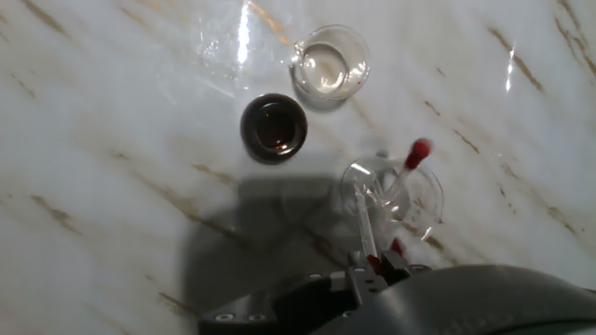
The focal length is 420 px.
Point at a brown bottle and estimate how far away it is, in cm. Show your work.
Location: (274, 117)
Endpoints: (274, 94), (274, 163)
Span in pixels = 163 − 94 = 69 px
Real span ≈ 5.4 cm
Distance = focal length × real span / span in pixels = 420 × 5.4 / 69 = 32.9 cm
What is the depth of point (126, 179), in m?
0.40
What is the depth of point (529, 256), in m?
0.47
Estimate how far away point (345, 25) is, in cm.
40.6
